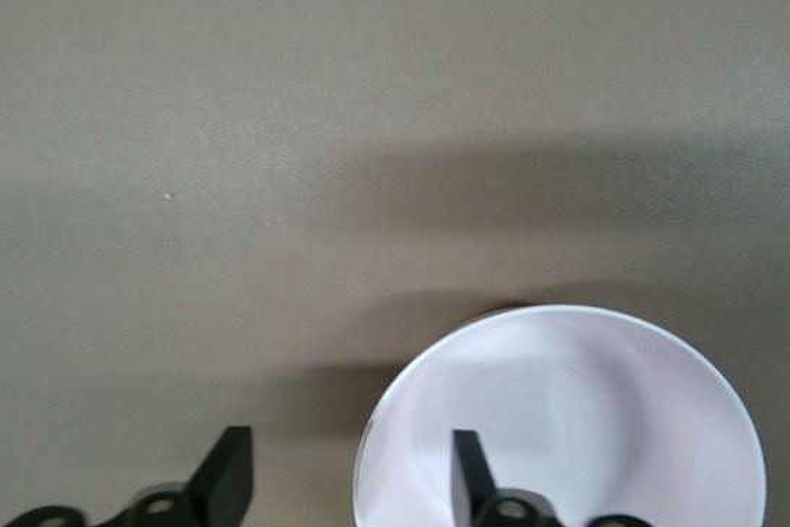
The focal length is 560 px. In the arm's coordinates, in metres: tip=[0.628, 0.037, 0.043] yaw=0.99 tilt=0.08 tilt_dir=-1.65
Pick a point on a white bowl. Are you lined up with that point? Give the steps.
White bowl: at (597, 412)
Going straight down, the gripper lands at: (351, 474)
Gap right in the image ≈ 0.082 m
Gap up in the image ≈ 0.006 m
Image right, in the arm's axes = (cos(yaw), sin(yaw)) = (cos(0.99), sin(0.99)) = (0.549, 0.836)
Image up, in the arm's axes = (-sin(yaw), cos(yaw)) = (-0.836, 0.549)
Move = gap right × image right + gap up × image up = 0.082 × (0.549, 0.836) + 0.006 × (-0.836, 0.549) = (0.040, 0.072) m
Target = tip + move = (0.628, 0.037) + (0.040, 0.072) = (0.668, 0.109) m
Length of the move = √(0.040² + 0.072²) = 0.082 m
Lined up (within 0.02 m)? 0.082 ≥ 0.02, so no
